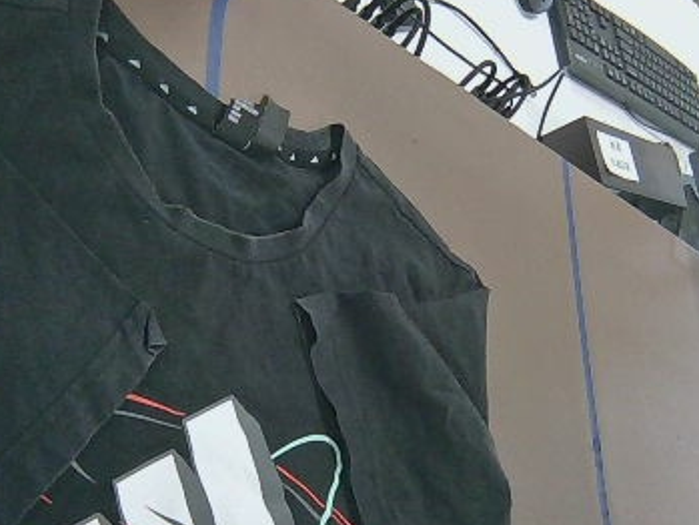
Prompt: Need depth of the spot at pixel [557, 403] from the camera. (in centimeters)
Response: 72.4 cm

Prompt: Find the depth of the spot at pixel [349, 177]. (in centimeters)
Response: 59.9 cm

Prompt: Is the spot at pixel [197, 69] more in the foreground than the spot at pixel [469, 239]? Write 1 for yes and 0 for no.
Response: 1

